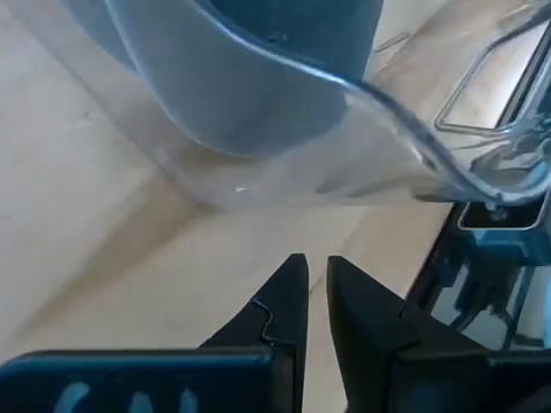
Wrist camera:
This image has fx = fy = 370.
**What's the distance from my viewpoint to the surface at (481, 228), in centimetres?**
~19.9 centimetres.

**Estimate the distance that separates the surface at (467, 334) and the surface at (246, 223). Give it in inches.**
~5.3 inches.

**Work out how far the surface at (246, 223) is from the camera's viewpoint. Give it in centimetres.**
~15.7 centimetres.

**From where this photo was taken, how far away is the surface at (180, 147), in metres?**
~0.146 metres.

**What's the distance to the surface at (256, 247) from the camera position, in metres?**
~0.159 metres.

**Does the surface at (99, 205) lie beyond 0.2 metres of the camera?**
No.

